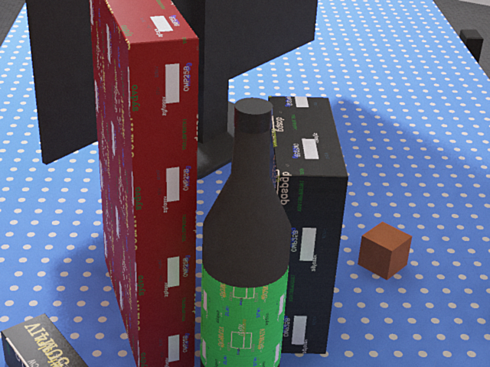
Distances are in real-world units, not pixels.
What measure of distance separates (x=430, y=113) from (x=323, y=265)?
2.041ft

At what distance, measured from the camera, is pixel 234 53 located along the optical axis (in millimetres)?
1199

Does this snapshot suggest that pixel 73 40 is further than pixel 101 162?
Yes

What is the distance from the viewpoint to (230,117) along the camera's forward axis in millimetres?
1248

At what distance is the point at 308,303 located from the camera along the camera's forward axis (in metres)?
0.79

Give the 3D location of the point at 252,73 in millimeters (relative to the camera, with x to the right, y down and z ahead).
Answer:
(13, -194, 1419)

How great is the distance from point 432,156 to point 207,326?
589 millimetres

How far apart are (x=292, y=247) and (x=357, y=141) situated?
1.639ft

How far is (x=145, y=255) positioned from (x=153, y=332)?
0.09 metres

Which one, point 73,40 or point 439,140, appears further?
point 439,140

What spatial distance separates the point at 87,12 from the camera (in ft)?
3.09

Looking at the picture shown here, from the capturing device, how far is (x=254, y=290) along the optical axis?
2.224 feet

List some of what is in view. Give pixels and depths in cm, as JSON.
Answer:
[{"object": "box", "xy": [310, 213], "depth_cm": 73.4}, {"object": "cube", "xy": [384, 250], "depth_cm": 92.0}]

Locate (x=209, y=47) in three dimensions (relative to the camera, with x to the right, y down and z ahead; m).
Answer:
(-0.049, -0.186, 1.102)

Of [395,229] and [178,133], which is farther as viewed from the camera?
[395,229]

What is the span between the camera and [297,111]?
0.82 m

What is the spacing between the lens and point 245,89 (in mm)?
1359

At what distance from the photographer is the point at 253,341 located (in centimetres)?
70.9
